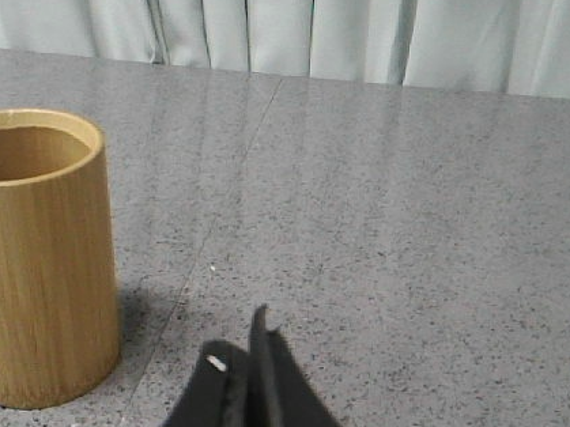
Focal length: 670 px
I'm trying to figure out if pixel (431, 279) or pixel (187, 57) is closer to the camera. Which?
Answer: pixel (431, 279)
what is distance of pixel (203, 2) to the camera
Answer: ~768 millimeters
Tell me the distance from the viewpoint to pixel (301, 344).
Answer: ~385 millimeters
Let me know whether pixel (329, 316) is farther from the camera than 900 millimeters. True or false?
Answer: false
Calculate the distance from pixel (301, 344) to pixel (378, 404).
Answer: ~57 millimeters
Let me know the depth of pixel (378, 404).
Answer: ~350 millimeters
distance from camera to pixel (566, 393)?
Answer: ~368 millimeters
